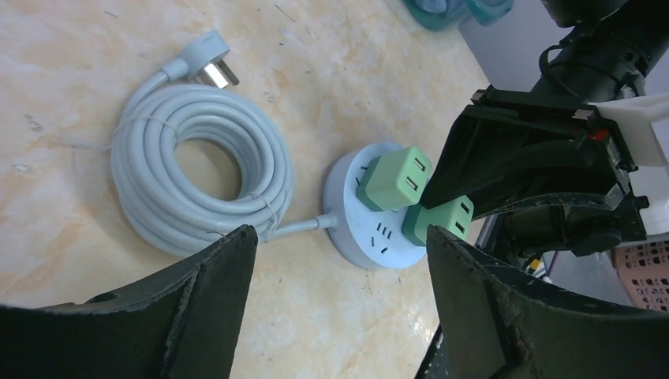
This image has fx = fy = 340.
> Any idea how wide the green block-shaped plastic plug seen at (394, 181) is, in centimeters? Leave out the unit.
5.8
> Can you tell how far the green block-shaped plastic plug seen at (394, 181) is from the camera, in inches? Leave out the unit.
9.3
